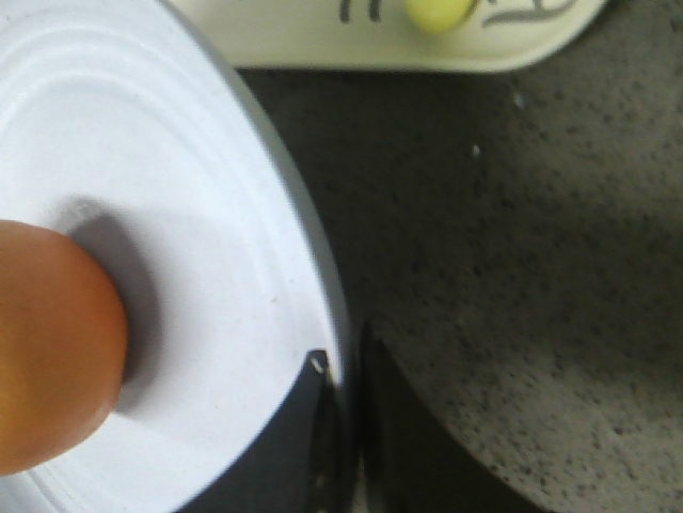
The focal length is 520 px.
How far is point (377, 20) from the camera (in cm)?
18.4
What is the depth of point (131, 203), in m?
0.165
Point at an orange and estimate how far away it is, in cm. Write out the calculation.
Location: (62, 315)
Edge pixels: (63, 236), (63, 451)
Size in pixels = 451 - 236 = 215 px
True size ≈ 6.5 cm
Depth = focal length * true size / size in pixels = 520 * 6.5 / 215 = 15.7 cm
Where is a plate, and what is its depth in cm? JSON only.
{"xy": [141, 152], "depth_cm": 15.9}
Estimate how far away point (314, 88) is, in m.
0.206
